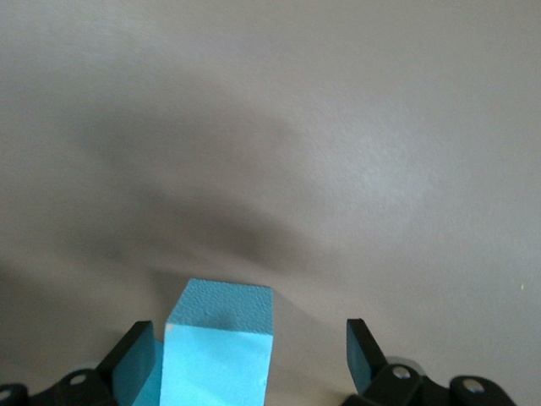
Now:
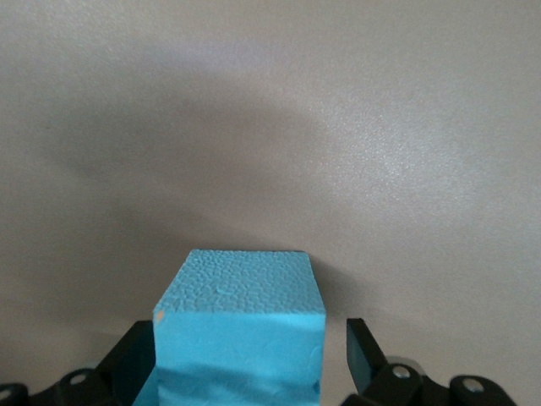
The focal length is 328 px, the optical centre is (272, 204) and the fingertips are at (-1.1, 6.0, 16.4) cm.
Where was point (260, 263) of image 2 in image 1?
[238, 294]
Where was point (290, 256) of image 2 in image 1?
[259, 290]
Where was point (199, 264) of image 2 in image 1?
[195, 291]
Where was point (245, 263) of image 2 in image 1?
[227, 293]
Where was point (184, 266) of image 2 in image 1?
[185, 291]
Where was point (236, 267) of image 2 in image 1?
[220, 296]
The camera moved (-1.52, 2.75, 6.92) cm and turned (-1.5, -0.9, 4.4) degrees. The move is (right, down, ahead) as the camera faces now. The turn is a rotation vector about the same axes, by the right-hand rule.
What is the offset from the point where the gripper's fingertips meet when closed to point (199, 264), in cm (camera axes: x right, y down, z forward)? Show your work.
Same point in image 1: (195, 291)
Lens distortion: small
With the camera's turn undone = (195, 291) rotated by (1.5, 0.9, -4.4) degrees = (207, 287)
Parallax in y = 287 - 264 = 23 px
Pixels from centre = 287 - 204 = 83 px
Depth = (focal length * move down - pixels from centre * move ahead) / parallax = (328 * 2.75 - 83 * 6.92) / 23 = (902 - 574.36) / 23 = 327.64 / 23 = 14.2 cm
Right of the camera = (x - centre x) * depth / focal length = (199 - 272) * 14.2 / 328 = -3.2 cm
Down from the camera = (y - centre y) * depth / focal length = (264 - 204) * 14.2 / 328 = 2.6 cm
From the fingertips = (right, down, depth) - fingertips = (-3.2, 2.6, 14.2) - (-1.1, 6.0, 16.4) = (-2.1, -3.4, -2.2) cm
Would closing now pinch that exact spot? no
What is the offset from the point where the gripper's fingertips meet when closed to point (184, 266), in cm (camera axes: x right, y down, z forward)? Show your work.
Same point in image 1: (185, 291)
Lens distortion: small
With the camera's turn undone = (185, 291) rotated by (1.5, 0.9, -4.4) degrees = (198, 288)
Parallax in y = 288 - 266 = 22 px
Pixels from centre = 288 - 204 = 84 px
Depth = (focal length * move down - pixels from centre * move ahead) / parallax = (328 * 2.75 - 84 * 6.92) / 22 = (902 - 581.28) / 22 = 320.72 / 22 = 14.6 cm
Right of the camera = (x - centre x) * depth / focal length = (184 - 272) * 14.6 / 328 = -3.9 cm
Down from the camera = (y - centre y) * depth / focal length = (266 - 204) * 14.6 / 328 = 2.8 cm
From the fingertips = (right, down, depth) - fingertips = (-3.9, 2.8, 14.6) - (-1.1, 6.0, 16.4) = (-2.8, -3.2, -1.8) cm
Would closing now pinch that exact spot? no
